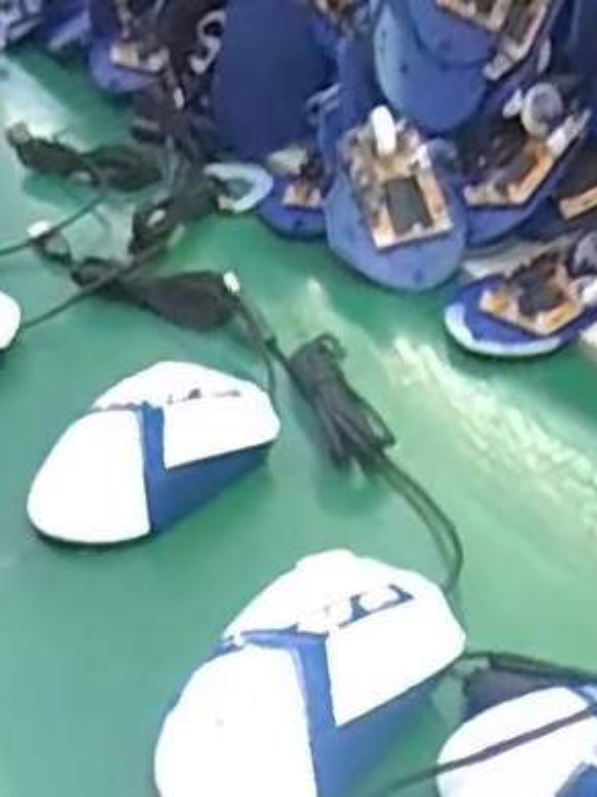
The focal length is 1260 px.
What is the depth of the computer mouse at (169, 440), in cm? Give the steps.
Edge pixels: (35, 530), (256, 384)
Actual size ≈ 12.1 cm
Size in the image = √((256 − 35)² + (530 − 384)²) = 265 px
Distance from the camera = focal length × actual size / size in the image = 1260 × 12.1 / 265 = 57.5 cm
